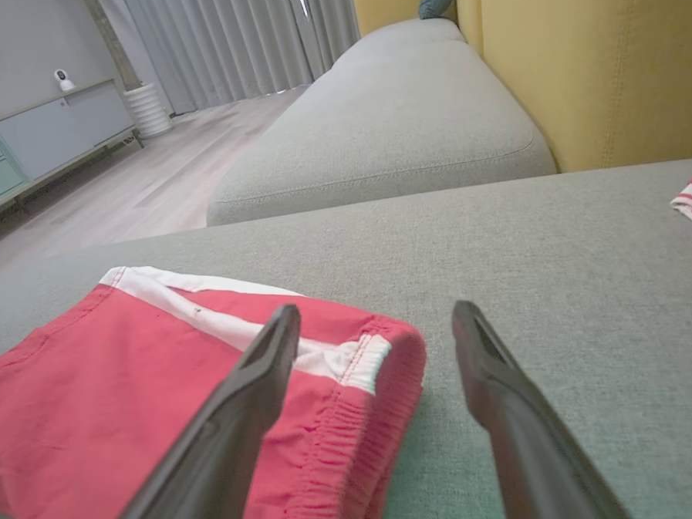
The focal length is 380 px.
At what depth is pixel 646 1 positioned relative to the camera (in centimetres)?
34.9

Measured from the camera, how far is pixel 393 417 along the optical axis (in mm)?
144

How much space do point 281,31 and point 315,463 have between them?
3.95 metres

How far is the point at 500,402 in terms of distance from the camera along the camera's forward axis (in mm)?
72

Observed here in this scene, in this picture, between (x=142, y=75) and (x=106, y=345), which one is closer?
(x=106, y=345)

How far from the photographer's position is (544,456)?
6.0 centimetres

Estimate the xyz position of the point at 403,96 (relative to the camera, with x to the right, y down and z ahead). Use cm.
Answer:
(11.2, -31.8, 75.6)

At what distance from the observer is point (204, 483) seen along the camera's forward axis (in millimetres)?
60

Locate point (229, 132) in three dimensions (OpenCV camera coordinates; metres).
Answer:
(-0.802, -0.878, 2.749)

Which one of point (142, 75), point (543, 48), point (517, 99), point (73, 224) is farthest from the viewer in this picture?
point (142, 75)

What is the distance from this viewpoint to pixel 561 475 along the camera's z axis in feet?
0.19

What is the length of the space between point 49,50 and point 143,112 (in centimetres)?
67.1

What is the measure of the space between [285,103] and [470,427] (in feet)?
10.76

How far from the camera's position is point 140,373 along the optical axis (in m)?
0.22

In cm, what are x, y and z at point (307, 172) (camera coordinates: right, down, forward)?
(-5.8, -13.1, 59.2)

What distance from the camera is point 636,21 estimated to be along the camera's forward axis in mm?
362

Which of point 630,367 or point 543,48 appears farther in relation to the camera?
point 543,48

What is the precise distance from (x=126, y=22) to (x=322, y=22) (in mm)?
1812

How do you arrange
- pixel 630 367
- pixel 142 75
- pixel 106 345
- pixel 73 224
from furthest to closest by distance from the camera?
pixel 142 75 > pixel 73 224 > pixel 106 345 > pixel 630 367

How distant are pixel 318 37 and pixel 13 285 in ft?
11.76

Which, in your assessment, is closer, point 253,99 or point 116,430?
point 116,430

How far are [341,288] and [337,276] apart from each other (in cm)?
1.5

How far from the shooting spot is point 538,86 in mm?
606
